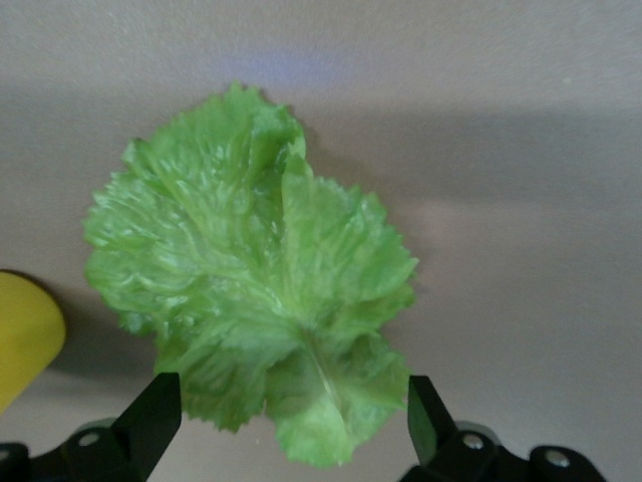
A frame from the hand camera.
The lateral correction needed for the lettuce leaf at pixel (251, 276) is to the left.
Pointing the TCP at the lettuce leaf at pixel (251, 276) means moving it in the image up.
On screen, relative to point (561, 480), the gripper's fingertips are higher.
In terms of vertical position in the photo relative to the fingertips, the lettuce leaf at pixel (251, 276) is further up.
